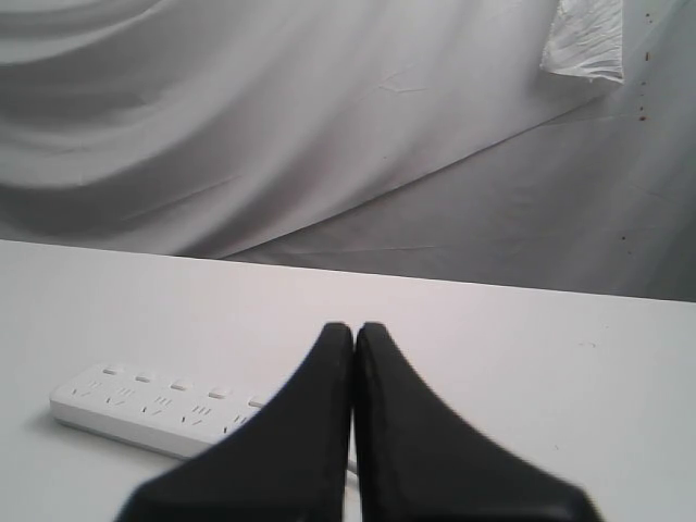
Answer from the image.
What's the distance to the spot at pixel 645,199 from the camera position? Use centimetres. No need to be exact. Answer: Depth: 110 centimetres.
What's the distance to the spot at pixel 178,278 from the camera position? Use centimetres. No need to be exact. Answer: Depth: 80 centimetres.
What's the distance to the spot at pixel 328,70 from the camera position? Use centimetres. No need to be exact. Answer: Depth: 126 centimetres.
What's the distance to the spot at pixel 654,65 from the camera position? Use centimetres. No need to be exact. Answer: Depth: 101 centimetres.
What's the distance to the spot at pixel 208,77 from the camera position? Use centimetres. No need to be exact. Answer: Depth: 137 centimetres.
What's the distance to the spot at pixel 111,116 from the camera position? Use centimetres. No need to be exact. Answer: Depth: 151 centimetres.
